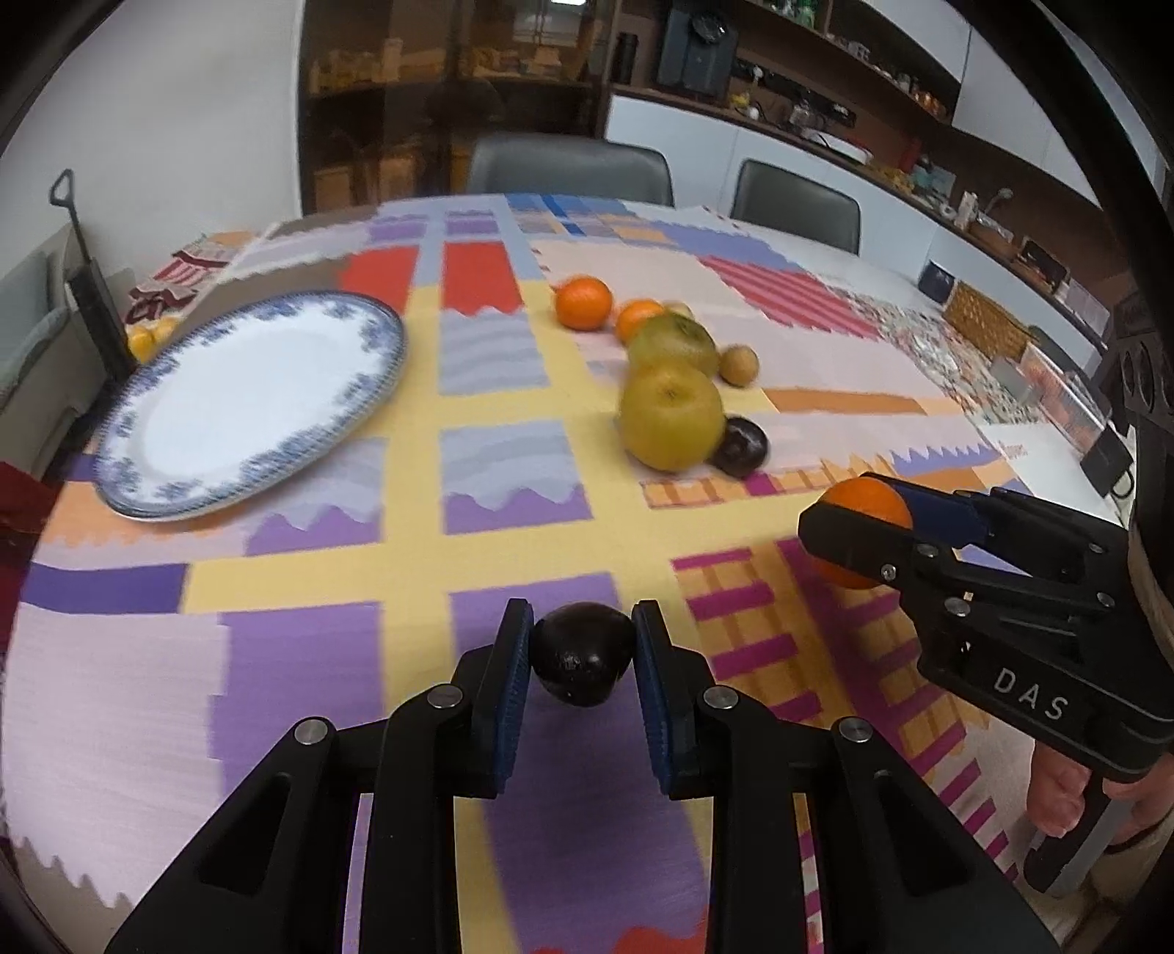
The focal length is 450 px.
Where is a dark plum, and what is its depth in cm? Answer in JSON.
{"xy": [584, 657], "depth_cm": 10.5}
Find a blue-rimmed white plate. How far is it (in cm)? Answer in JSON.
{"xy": [250, 404], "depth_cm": 20.0}
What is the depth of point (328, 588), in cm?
14.7
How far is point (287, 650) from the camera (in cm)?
12.8
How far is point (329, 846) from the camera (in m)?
0.046
